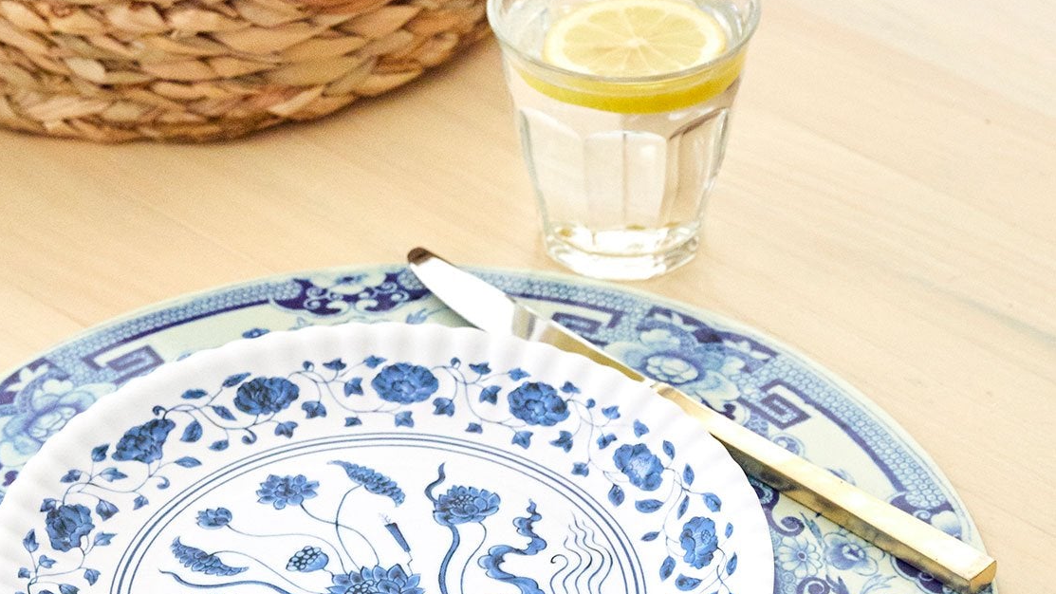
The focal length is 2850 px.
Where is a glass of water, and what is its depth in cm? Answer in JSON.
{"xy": [622, 95], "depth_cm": 87.0}
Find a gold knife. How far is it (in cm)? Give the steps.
Position in the image: (729, 436)
Opposite edges: (409, 257), (990, 582)
Size in the image = √((990 - 409)² + (582 - 257)²) = 666 px
Real size ≈ 19.1 cm
Distance from the camera = focal length · real size / size in the image = 2850 · 19.1 / 666 = 81.7 cm
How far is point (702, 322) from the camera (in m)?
0.881
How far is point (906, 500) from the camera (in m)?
0.816
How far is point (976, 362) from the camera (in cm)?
86.7
